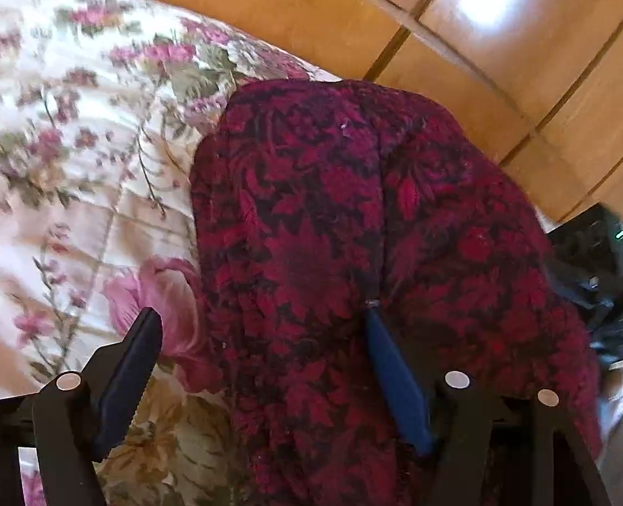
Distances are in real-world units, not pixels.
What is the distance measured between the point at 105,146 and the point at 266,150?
115mm

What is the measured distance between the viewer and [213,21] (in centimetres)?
36.9

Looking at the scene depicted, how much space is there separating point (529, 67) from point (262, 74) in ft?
1.788

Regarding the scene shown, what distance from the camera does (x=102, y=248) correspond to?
0.497 ft

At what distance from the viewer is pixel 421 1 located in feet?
1.385

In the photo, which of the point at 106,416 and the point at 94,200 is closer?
the point at 106,416

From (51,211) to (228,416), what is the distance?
0.138 m

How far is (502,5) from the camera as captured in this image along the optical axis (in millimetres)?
412

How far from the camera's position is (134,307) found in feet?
0.476

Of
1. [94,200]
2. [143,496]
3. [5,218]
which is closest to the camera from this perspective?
[143,496]

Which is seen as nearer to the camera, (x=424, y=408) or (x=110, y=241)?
(x=424, y=408)

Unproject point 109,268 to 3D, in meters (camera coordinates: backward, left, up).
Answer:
(-0.148, 0.098, -0.009)

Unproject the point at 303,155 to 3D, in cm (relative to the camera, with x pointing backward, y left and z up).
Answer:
(-16.3, 0.3, 4.7)

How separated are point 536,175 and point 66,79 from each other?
0.944 m

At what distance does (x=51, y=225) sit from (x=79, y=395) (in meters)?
0.115

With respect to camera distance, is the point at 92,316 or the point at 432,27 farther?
the point at 432,27

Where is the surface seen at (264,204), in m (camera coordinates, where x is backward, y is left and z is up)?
(-0.148, 0.020, 0.021)

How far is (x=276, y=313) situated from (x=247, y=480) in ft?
0.255

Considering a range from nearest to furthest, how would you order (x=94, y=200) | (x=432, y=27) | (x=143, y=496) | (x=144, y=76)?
(x=143, y=496) → (x=94, y=200) → (x=144, y=76) → (x=432, y=27)

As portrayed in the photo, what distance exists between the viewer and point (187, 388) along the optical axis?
0.138m

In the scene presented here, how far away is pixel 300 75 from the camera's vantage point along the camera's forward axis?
0.378 metres

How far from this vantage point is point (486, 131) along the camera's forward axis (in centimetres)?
63.1

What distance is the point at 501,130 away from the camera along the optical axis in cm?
62.9
